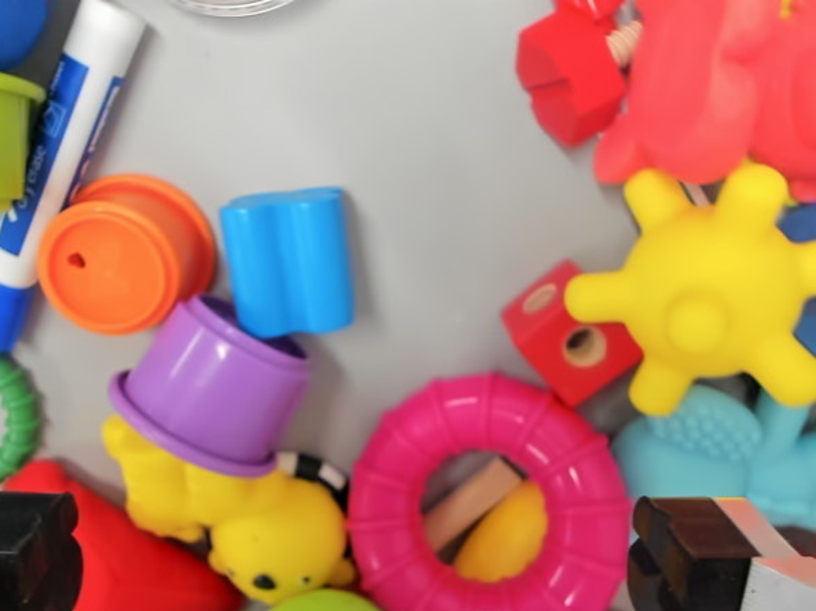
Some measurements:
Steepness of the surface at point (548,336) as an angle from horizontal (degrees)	6
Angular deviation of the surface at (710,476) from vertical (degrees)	87
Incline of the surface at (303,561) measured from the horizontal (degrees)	32
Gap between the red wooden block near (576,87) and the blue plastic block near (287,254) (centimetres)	6.5
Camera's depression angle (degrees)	75
